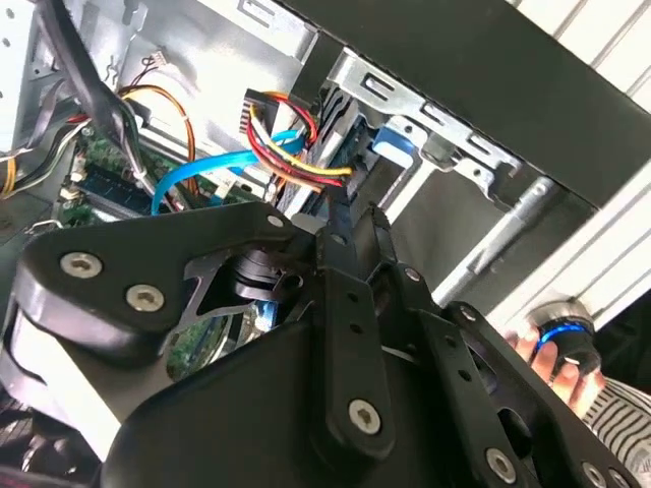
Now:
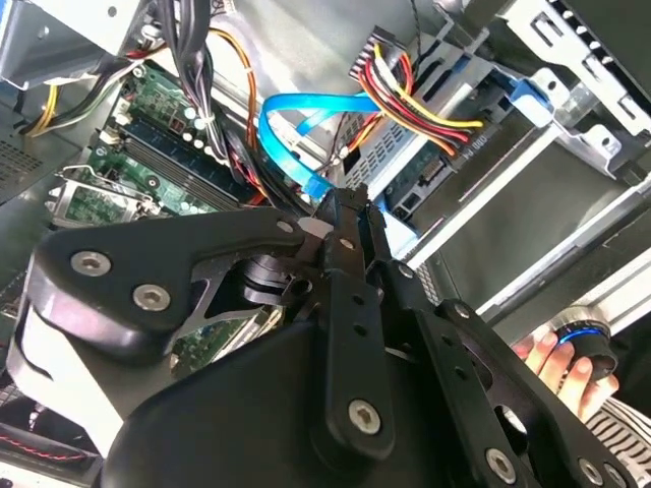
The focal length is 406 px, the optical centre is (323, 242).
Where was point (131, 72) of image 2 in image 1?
[80, 132]
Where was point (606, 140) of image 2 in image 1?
[477, 171]
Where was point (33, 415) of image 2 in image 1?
[28, 453]
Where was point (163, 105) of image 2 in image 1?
[115, 157]
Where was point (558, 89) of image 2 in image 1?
[416, 132]
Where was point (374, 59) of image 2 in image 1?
[251, 119]
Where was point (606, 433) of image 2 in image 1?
[624, 422]
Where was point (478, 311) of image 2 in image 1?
hidden
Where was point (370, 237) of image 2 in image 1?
moved
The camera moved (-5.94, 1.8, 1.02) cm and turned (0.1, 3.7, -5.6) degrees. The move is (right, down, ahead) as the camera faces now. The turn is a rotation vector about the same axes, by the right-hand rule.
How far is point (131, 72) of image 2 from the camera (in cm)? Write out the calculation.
In image 1: (80, 132)
Lens distortion: small
With the camera's turn undone = (80, 132) rotated by (-0.1, -3.7, 5.6) degrees = (56, 103)
Parallax in x = 56 - 131 = -75 px
Pixels from centre = 56 - 323 = -267 px
Depth = (focal length × move right - pixels from centre × move ahead) / parallax = (406 × (-5.94) - (-267) × 1.02) / (-75) = (-2411.64 - (-272.34)) / (-75) = -2139.3 / (-75) = 28.5 cm
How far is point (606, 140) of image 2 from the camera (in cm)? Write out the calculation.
In image 1: (477, 171)
Lens distortion: small
With the camera's turn undone = (477, 171) rotated by (-0.1, -3.7, 5.6) degrees = (454, 187)
Parallax in x = 454 - 606 = -152 px
Pixels from centre = 454 - 323 = 131 px
Depth = (focal length × move right - pixels from centre × move ahead) / parallax = (406 × (-5.94) - 131 × 1.02) / (-152) = (-2411.64 - 133.62) / (-152) = -2545.26 / (-152) = 16.7 cm
